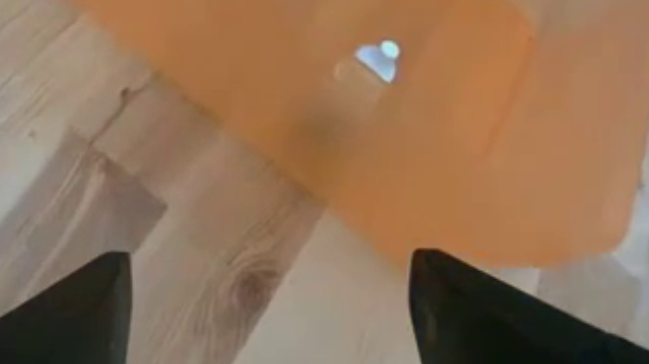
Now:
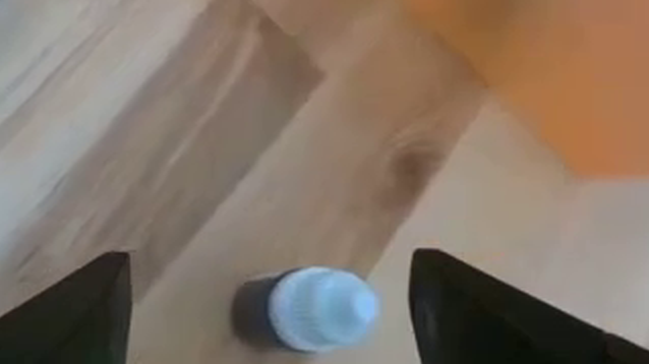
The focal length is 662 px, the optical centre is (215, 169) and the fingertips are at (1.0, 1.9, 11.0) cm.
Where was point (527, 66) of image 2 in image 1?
[350, 186]
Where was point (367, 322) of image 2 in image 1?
out of view
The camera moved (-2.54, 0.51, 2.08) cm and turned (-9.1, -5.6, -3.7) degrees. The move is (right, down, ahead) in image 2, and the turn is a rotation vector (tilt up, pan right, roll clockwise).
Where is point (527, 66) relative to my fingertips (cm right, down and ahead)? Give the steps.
Match in image 1: (350, 186)
Lens distortion: small
Without the rotation = (350, 186) rotated by (9.1, 5.6, 3.7) degrees = (422, 91)
Parallax in x = 422 - 527 = -105 px
Pixels from centre = 422 - 215 = 207 px
Depth = (focal length * move right - pixels from centre * move ahead) / parallax = (662 * (-2.54) - 207 * 2.08) / (-105) = (-1681.48 - 430.56) / (-105) = -2112.04 / (-105) = 20.1 cm
Right of the camera = (x - centre x) * depth / focal length = (527 - 215) * 20.1 / 662 = 9.5 cm
Down from the camera = (y - centre y) * depth / focal length = (66 - 169) * 20.1 / 662 = -3.1 cm
From the fingertips = (right, down, depth) - fingertips = (9.5, -3.1, 20.1) - (1.0, 1.9, 11.0) = (8.5, -5.0, 9.1) cm
Would closing now pinch that exact spot? no
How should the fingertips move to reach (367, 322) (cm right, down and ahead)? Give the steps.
Match in image 1: out of view, so can't triangulate
Depth by eye: about 12.9 cm
Right of the camera = (x - centre x) * depth / focal length = (367 - 215) * 12.9 / 662 = 3.0 cm
Down from the camera = (y - centre y) * depth / focal length = (322 - 169) * 12.9 / 662 = 3.0 cm
From the fingertips = (right, down, depth) - fingertips = (3.0, 3.0, 12.9) - (1.0, 1.9, 11.0) = (2.0, 1.1, 1.9) cm
Would closing now pinch that exact spot? maybe
